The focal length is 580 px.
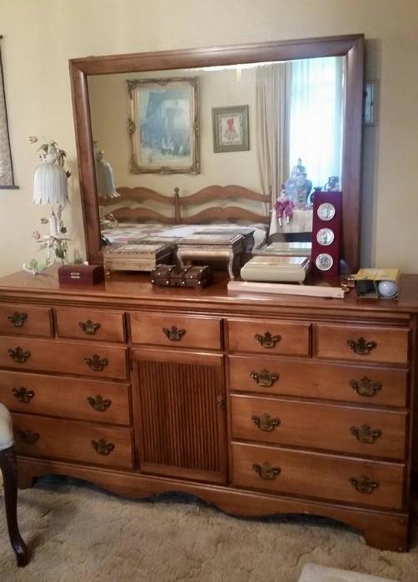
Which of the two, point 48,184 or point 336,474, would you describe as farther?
point 48,184

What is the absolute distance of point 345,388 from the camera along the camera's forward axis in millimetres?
2006

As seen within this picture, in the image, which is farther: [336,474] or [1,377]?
[1,377]

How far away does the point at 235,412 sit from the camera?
2172mm

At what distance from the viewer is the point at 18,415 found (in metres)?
2.49

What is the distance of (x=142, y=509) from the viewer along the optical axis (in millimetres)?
2381

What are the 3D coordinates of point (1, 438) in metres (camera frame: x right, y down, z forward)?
(-0.72, 0.51, 2.02)

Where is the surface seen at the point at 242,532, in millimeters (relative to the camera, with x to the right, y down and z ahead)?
(128, 916, 2215)

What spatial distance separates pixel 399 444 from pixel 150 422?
3.06 feet

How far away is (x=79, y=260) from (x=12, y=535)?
1229 mm

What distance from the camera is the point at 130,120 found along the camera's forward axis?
2.53 meters

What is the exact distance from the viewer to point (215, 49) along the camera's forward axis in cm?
232

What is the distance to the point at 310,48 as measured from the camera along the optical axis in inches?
86.7

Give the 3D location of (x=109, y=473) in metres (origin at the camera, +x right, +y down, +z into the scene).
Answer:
(-0.41, 0.75, 2.41)

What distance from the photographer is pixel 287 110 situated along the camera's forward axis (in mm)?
2301

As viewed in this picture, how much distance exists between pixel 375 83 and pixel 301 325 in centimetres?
99

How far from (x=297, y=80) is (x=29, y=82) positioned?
4.17ft

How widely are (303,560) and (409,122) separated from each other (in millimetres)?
1665

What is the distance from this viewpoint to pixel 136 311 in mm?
2203

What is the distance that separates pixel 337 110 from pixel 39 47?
1401 millimetres
